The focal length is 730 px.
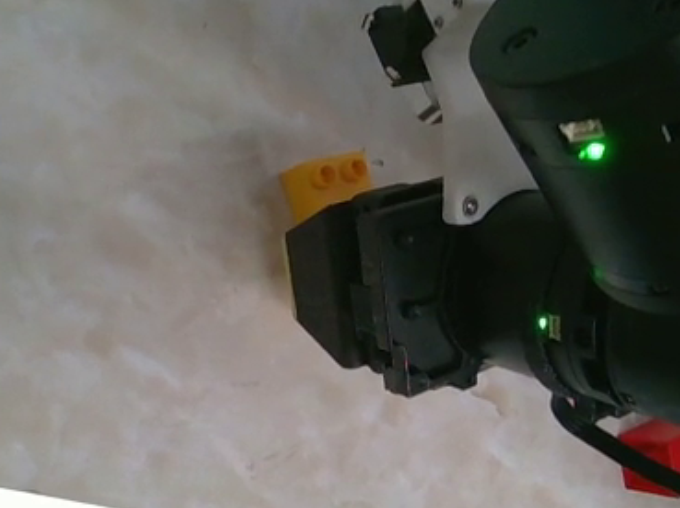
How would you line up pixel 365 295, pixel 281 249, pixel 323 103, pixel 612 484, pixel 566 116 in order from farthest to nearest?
pixel 612 484 → pixel 323 103 → pixel 281 249 → pixel 365 295 → pixel 566 116

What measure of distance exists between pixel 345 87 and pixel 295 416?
0.151 metres

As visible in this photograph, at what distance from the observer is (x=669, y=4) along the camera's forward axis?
121 millimetres

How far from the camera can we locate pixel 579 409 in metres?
0.213

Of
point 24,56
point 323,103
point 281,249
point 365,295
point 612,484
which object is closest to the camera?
point 365,295

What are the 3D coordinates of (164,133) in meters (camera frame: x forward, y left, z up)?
(0.291, 0.070, 0.048)

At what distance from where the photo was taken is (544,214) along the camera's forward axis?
0.700 feet

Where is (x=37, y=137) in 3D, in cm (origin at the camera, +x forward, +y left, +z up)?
(26.3, 11.2, 4.4)

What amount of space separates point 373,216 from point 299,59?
0.138 m

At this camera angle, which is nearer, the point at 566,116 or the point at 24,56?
the point at 566,116

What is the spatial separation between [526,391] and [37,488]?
0.813 feet

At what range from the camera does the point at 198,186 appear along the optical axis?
29.6 cm

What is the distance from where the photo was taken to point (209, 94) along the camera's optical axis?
304 millimetres

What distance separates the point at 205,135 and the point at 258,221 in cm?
4.2

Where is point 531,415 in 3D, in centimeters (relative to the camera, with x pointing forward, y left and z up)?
(38.5, -9.9, -8.4)

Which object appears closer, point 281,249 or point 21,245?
point 21,245

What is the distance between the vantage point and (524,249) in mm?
212

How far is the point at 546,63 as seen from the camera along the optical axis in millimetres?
130

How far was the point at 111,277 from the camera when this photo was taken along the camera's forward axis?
27.2 centimetres

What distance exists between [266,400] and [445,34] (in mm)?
160

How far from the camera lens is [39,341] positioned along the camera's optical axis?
25.4 cm

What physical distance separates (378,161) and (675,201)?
22.2 centimetres

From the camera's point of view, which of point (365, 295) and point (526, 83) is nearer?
point (526, 83)
